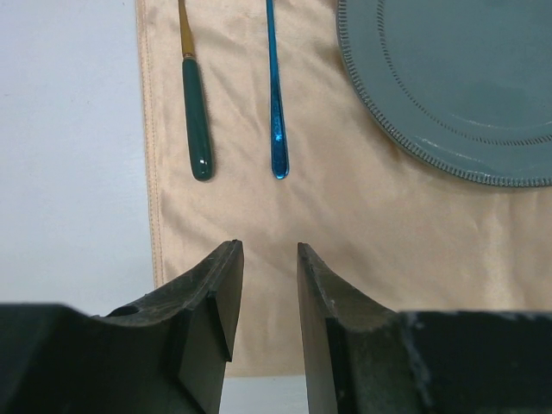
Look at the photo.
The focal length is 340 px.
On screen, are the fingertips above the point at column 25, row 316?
Yes.
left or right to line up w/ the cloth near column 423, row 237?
Going by the photo, right.
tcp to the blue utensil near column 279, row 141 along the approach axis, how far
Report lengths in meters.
Estimated 0.096 meters.
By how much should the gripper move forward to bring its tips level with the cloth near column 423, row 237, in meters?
Roughly 0.046 meters ahead of the tips.
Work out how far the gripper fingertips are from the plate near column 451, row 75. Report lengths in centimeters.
It's 16.8 centimeters.
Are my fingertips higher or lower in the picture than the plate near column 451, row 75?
In the picture, the fingertips appear lower than the plate near column 451, row 75.
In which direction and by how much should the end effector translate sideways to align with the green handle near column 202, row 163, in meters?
I'd say 0.047 meters left.
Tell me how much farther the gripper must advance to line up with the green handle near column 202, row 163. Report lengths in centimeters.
Looks like 8.1 centimeters.
